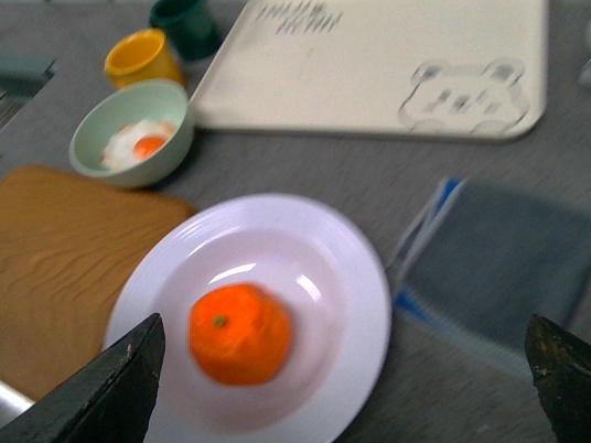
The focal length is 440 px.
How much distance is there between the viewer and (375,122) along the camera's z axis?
436 mm

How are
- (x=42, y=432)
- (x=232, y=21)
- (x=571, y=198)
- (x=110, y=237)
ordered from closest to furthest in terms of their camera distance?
(x=42, y=432), (x=571, y=198), (x=110, y=237), (x=232, y=21)

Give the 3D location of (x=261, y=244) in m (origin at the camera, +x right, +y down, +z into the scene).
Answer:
(-0.028, 0.019, 0.370)

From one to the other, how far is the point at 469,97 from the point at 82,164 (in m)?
0.393

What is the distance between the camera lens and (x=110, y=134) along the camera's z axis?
498 mm

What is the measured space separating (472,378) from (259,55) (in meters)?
0.446

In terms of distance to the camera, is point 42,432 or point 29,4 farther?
point 29,4

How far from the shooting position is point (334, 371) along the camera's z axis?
287 mm

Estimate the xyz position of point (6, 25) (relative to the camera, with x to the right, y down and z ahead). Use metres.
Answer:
(-0.546, -0.369, 0.831)

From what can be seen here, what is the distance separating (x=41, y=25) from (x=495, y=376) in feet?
2.945

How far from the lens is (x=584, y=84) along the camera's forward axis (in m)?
0.401

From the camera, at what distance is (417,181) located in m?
0.387

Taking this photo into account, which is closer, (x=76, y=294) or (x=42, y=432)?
(x=42, y=432)

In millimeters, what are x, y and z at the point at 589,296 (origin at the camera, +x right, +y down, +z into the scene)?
(199, 51, 293)

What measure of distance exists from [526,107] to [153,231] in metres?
0.365

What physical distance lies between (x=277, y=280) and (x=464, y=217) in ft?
0.511

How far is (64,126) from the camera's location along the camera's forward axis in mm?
583

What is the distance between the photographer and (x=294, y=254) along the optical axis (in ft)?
1.180

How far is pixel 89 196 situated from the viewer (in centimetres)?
47.6

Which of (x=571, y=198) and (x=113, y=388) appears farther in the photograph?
(x=571, y=198)

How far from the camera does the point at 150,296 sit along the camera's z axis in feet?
1.161

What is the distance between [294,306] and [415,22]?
37.2cm

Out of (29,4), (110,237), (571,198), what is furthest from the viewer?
(29,4)
